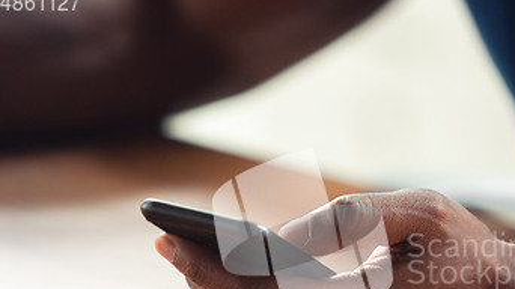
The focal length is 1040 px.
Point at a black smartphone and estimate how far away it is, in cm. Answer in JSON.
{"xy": [234, 238], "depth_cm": 44.0}
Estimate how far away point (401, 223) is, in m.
0.493
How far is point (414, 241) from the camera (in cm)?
50.4
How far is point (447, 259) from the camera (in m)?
0.511
